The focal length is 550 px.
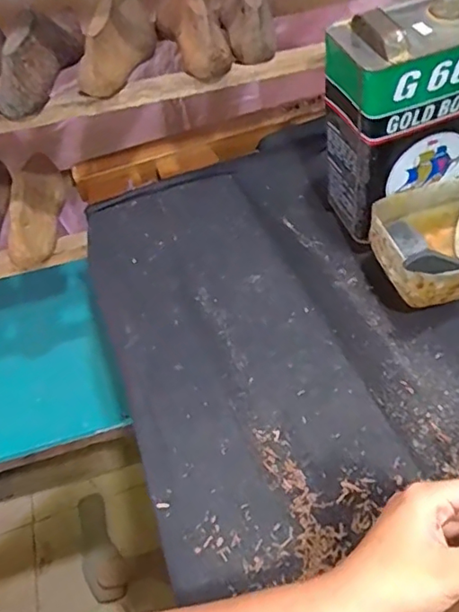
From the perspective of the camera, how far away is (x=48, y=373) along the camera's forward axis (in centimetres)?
93.8

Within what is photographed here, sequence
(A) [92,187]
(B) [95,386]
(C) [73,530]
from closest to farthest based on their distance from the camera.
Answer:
1. (A) [92,187]
2. (B) [95,386]
3. (C) [73,530]

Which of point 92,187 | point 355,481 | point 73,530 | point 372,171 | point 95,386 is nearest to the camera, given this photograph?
point 355,481

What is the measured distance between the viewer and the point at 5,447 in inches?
33.87

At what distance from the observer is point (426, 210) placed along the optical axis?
63.7 cm

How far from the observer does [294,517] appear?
477 mm

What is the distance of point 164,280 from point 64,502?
101.9 cm

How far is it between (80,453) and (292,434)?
848mm

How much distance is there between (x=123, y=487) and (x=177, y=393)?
1018mm

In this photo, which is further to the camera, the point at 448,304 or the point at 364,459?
the point at 448,304

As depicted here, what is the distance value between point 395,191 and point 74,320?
619 mm

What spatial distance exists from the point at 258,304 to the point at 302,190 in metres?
0.228

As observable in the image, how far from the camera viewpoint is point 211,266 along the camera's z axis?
671 mm

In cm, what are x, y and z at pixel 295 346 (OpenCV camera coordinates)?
(7.0, 4.2, 58.1)

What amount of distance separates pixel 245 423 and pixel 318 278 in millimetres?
214

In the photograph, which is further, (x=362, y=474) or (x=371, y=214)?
(x=371, y=214)

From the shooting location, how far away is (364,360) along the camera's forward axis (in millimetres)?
578

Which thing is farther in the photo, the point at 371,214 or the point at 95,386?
the point at 95,386

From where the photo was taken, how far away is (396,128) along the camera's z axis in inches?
21.08

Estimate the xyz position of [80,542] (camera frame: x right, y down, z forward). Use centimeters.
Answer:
(-35.0, 55.4, 137.5)

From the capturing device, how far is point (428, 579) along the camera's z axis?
0.305m

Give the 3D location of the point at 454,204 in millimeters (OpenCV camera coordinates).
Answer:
(270, -122, 639)

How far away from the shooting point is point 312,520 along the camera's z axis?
474 millimetres
